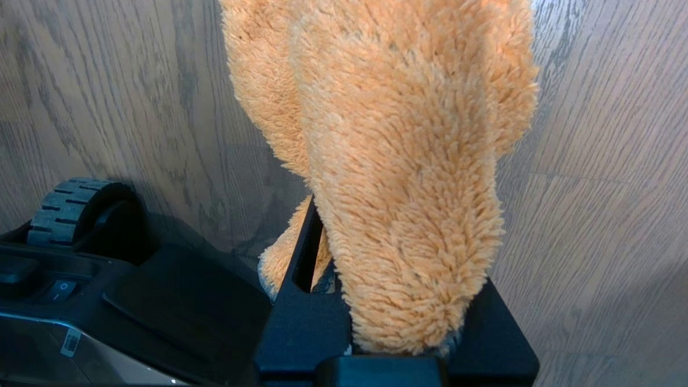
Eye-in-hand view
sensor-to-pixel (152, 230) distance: 0.533 metres.
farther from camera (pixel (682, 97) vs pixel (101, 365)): Pixel (682, 97).
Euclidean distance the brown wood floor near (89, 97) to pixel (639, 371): 0.898 metres.
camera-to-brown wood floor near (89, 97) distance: 0.443 metres.
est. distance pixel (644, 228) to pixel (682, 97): 0.170 metres.
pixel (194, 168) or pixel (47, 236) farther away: Pixel (194, 168).
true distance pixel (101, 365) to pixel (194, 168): 0.241 metres.
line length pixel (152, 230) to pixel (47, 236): 0.145 metres.
